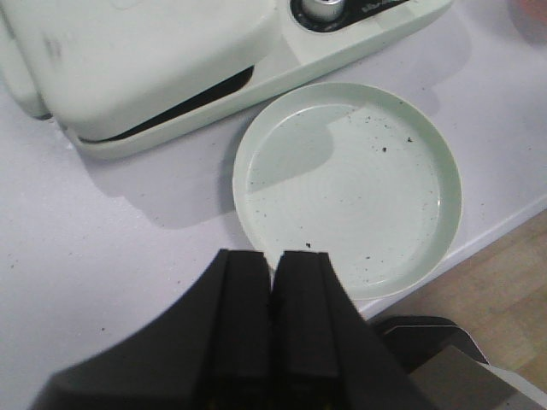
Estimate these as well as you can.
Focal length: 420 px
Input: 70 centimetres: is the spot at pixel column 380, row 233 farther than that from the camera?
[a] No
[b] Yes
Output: a
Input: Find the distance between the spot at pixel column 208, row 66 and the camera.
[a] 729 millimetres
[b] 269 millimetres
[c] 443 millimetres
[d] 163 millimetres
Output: b
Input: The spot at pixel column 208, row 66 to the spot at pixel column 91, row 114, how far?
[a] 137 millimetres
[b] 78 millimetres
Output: b
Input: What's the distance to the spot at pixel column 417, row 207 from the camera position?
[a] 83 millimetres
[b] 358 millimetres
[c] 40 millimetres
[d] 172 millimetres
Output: b
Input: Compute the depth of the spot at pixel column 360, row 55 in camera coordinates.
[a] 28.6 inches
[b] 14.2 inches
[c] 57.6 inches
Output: b
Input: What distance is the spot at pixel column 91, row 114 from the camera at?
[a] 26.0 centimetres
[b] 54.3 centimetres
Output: a
